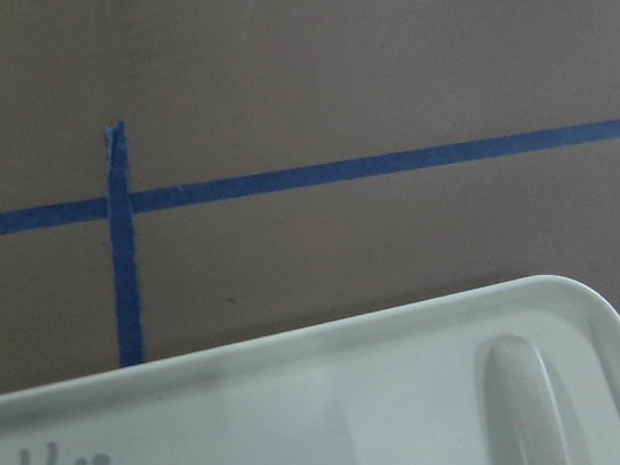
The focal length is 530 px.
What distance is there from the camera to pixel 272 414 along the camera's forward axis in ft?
0.713

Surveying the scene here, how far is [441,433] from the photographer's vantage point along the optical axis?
0.721ft

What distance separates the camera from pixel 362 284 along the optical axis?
0.241m

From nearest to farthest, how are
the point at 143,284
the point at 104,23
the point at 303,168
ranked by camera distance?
the point at 143,284 → the point at 303,168 → the point at 104,23

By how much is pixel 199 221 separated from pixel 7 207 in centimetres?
8.5

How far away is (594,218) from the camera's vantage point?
0.261 metres

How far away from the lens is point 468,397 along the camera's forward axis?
22.5cm

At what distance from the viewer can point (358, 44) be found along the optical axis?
0.286m

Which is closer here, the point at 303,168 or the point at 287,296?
the point at 287,296

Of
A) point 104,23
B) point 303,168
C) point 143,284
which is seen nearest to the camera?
point 143,284

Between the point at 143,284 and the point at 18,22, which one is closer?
the point at 143,284

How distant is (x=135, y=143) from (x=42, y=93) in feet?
0.176

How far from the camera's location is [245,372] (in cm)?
22.1

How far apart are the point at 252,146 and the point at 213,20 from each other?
0.256 feet

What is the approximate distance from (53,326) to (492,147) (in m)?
0.221

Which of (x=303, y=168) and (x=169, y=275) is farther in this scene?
(x=303, y=168)

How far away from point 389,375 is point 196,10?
211 mm

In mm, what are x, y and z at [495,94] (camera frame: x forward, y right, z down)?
(281, 99, -74)

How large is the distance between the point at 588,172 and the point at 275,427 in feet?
0.653

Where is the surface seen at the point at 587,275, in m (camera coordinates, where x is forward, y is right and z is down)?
(0.250, 0.132, 0.021)

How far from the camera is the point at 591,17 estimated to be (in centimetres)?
30.5

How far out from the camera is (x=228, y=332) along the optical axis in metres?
0.229

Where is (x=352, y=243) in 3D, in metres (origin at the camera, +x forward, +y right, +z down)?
(0.247, 0.020, 0.005)
